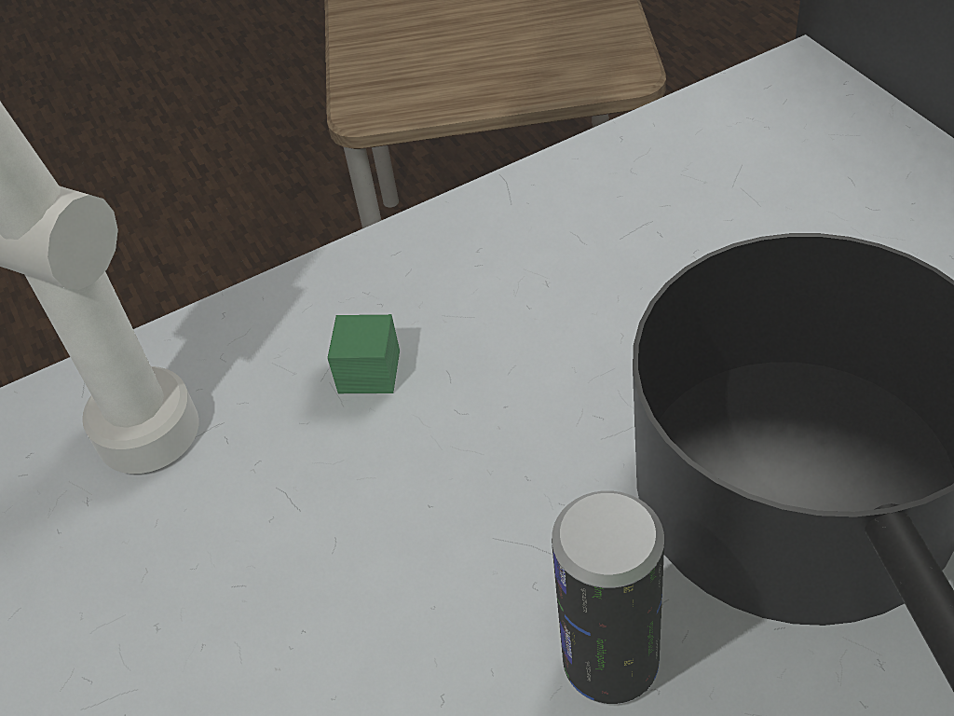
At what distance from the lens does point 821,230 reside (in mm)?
848

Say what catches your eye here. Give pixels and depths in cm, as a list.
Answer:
- pot (804,424): 73.0 cm

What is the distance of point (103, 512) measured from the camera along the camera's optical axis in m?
0.745

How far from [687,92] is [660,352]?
0.357 meters

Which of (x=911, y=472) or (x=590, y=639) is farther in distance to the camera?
(x=911, y=472)

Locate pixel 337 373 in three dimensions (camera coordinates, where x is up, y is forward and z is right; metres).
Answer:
(-0.010, 0.773, -0.094)

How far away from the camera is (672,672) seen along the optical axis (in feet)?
2.082

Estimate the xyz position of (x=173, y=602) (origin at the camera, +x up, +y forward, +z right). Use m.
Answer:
(-0.148, 0.695, -0.183)

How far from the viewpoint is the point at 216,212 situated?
209.0 cm

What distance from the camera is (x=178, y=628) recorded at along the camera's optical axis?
68.3 cm

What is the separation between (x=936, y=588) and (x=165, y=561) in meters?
0.447

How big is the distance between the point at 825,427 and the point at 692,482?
173 millimetres

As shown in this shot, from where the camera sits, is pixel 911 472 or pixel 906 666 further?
pixel 911 472

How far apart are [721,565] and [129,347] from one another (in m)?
0.375

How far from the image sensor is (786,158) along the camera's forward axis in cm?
90.4

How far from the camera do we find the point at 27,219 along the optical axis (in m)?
0.606

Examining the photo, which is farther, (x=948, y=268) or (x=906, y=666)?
(x=948, y=268)

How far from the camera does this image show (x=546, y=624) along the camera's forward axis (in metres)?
0.661
